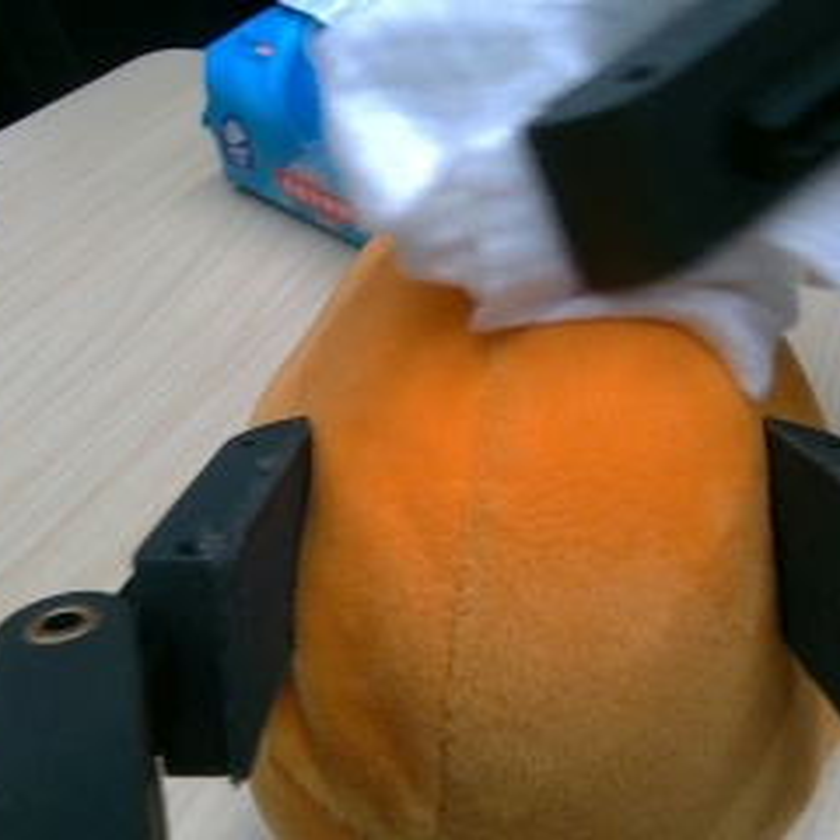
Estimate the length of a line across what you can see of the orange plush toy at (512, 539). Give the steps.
Real size ≈ 5.2 cm
Edge pixels: (306, 539), (768, 539)
Size in pixels = 768 − 306 = 462 px
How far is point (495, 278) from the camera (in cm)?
9.2
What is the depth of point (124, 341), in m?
0.310
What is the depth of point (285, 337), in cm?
29.8
